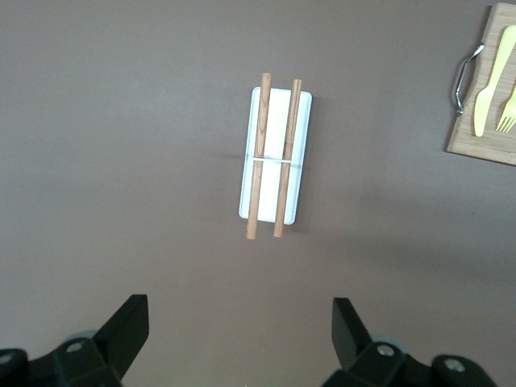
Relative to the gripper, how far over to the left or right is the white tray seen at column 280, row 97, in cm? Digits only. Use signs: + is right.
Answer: 4.4
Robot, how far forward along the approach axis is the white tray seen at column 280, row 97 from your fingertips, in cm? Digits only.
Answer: 39.6
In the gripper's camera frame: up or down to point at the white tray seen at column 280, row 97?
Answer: up
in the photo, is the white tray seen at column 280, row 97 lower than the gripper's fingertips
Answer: no
